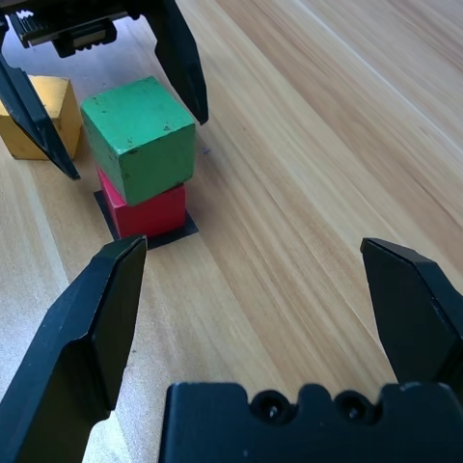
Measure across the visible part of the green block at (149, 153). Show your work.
Actual size ≈ 5.4 cm
Edge pixels: (121, 87), (165, 190)
Size in pixels = √((165 − 121)² + (190 − 87)²) = 112 px
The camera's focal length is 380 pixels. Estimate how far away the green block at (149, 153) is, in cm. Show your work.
Depth = focal length × actual size ÷ size in pixels = 380 × 5.4 ÷ 112 = 18.3 cm
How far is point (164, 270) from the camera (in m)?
0.222
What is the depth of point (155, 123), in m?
0.174
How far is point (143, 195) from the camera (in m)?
0.193
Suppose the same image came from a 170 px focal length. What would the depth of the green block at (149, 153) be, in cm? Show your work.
Depth = focal length × actual size ÷ size in pixels = 170 × 5.4 ÷ 112 = 8.2 cm
